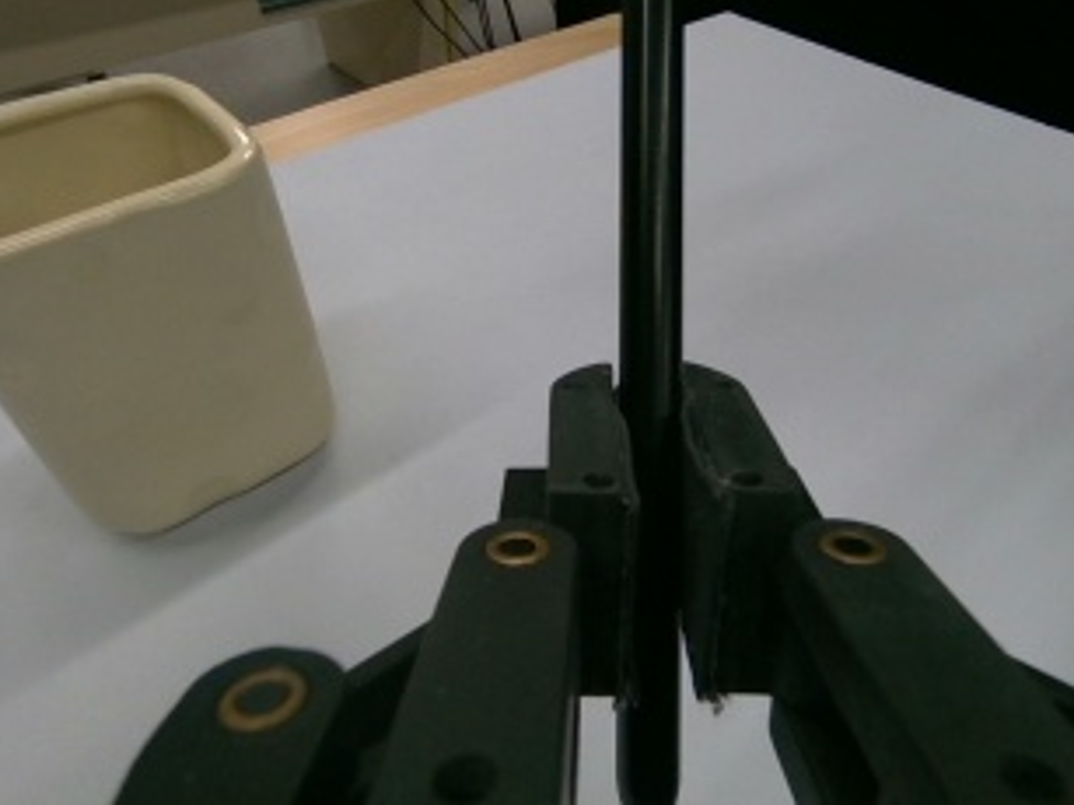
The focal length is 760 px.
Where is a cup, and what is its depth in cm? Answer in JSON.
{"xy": [110, 295], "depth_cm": 17.7}
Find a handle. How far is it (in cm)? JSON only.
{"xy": [652, 229], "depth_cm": 7.7}
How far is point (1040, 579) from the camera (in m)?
0.223
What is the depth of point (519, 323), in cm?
31.0
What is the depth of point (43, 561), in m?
0.228
